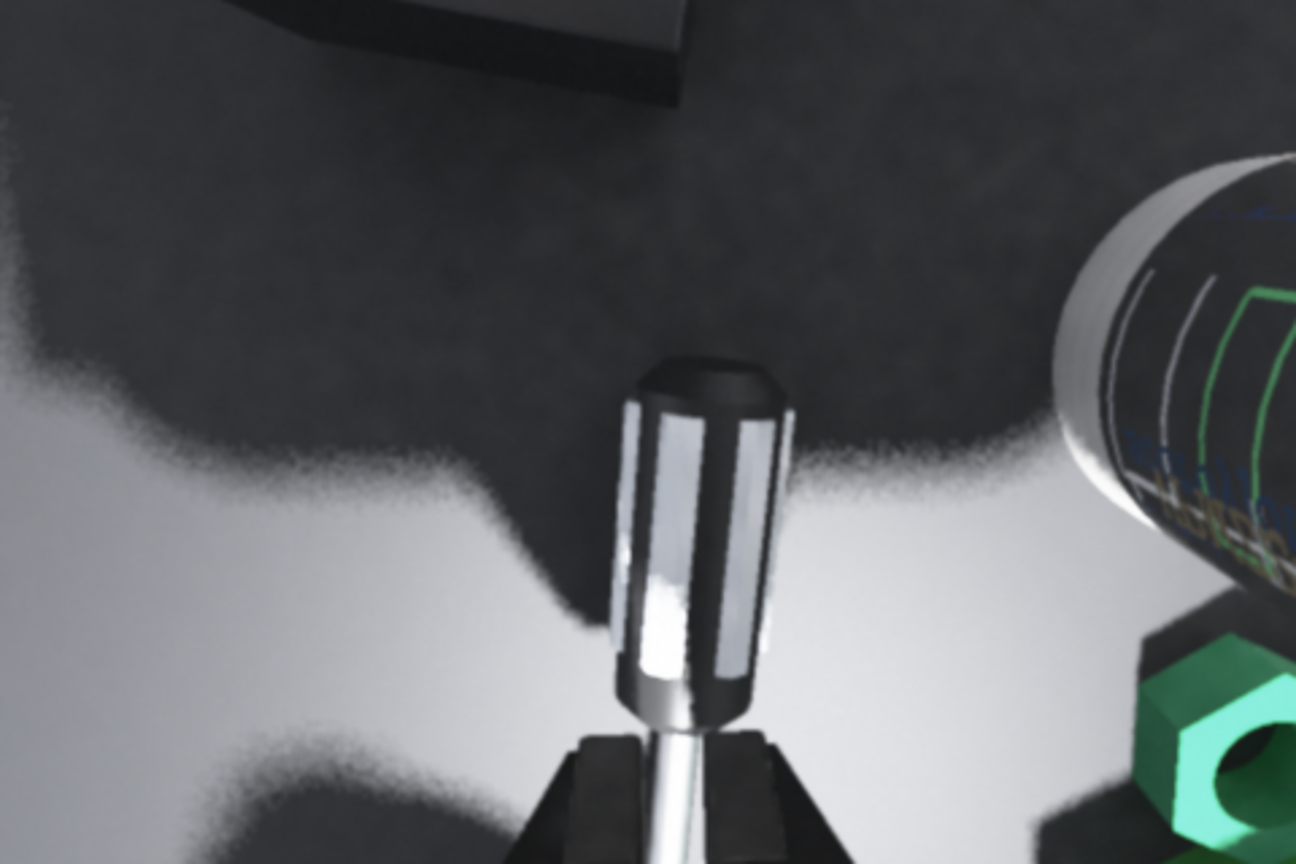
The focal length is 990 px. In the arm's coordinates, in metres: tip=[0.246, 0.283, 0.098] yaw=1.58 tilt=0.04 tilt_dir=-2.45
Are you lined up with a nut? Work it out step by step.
Nut: pixel (1278, 781)
Where the gripper would land: (674, 734)
Error right in the picture ~ 0.085 m
Error up in the picture ~ -0.016 m
Picture right, in the arm's axes = (cos(yaw), sin(yaw)) = (cos(1.58), sin(1.58)) = (-0.009, 1.000)
Picture up, in the arm's axes = (-sin(yaw), cos(yaw)) = (-1.000, -0.009)
Move = error right * picture right + error up * picture up = 0.085 * (-0.009, 1.000) + (-0.016) * (-1.000, -0.009) = (0.015, 0.085) m
Goal = tip + move = (0.246, 0.283) + (0.015, 0.085) = (0.261, 0.368) m
Distance to move = sqrt(0.015**2 + 0.085**2) = 0.086 m
Lined up (within 0.02 m)? 0.086 >= 0.02, so no
